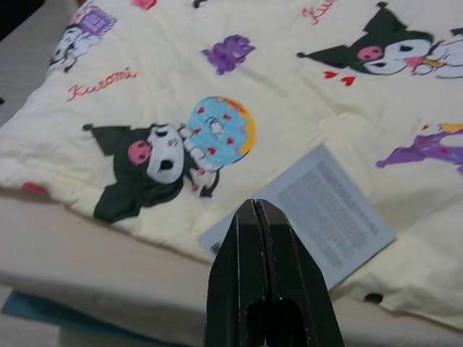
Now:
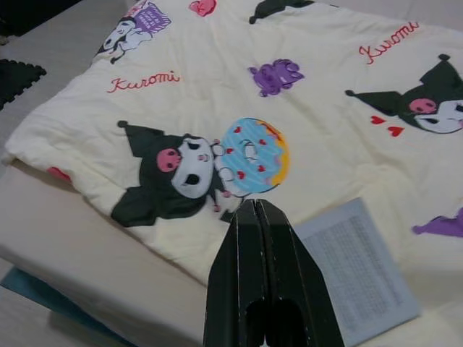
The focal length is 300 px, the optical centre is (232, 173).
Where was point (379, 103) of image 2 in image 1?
[329, 58]
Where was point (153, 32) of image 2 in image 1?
[100, 34]
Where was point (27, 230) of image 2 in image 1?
[14, 250]
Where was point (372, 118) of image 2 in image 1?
[325, 73]
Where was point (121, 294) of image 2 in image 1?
[119, 287]
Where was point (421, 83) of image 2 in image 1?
[365, 32]
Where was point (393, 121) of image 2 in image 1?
[345, 72]
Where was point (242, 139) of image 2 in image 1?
[207, 118]
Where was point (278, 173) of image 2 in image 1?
[247, 142]
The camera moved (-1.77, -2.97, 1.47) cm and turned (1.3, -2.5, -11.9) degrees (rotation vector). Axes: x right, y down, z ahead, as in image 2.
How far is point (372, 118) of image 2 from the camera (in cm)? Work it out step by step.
Same point in image 1: (325, 73)
Lens distortion: small
With the camera's turn undone = (325, 73) rotated by (-1.3, 2.5, 11.9) degrees = (357, 102)
Shift in y = 102 - 118 = -16 px
Pixels from centre = 102 - 173 = -71 px
Depth = (focal length * move down - pixels from centre * move ahead) / shift = (300 * (-2.97) - (-71) * 1.47) / (-16) = (-891 - (-104.37)) / (-16) = -786.63 / (-16) = 49.2 cm
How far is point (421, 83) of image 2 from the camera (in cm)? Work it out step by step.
Same point in image 1: (365, 32)
Lens distortion: small
With the camera's turn undone = (365, 32) rotated by (-1.3, 2.5, 11.9) degrees = (406, 69)
Shift in x = 406 - 421 = -15 px
Pixels from centre = 406 - 232 = 174 px
Depth = (focal length * move right - pixels from centre * move ahead) / shift = (300 * (-1.77) - 174 * 1.47) / (-15) = (-531 - 255.78) / (-15) = -786.78 / (-15) = 52.5 cm
